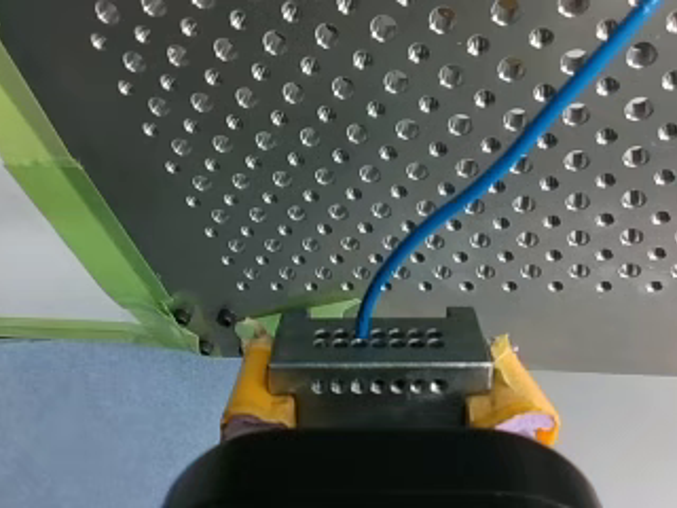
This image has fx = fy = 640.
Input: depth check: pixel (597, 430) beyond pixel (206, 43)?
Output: Yes.
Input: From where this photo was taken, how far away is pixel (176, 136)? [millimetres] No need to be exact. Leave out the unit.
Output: 278
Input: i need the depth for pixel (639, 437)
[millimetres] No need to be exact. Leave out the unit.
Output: 376
